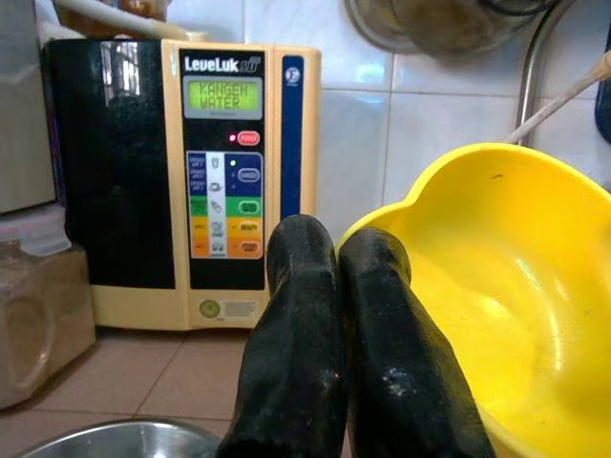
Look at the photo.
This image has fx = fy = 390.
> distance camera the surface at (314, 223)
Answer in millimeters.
106 millimeters.
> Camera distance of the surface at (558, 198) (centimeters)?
16 centimeters.
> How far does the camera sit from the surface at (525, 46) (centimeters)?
48 centimeters.
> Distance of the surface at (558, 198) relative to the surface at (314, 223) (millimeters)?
116 millimeters.
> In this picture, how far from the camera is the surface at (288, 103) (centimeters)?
34 centimeters.
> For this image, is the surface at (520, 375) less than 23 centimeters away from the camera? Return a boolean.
True
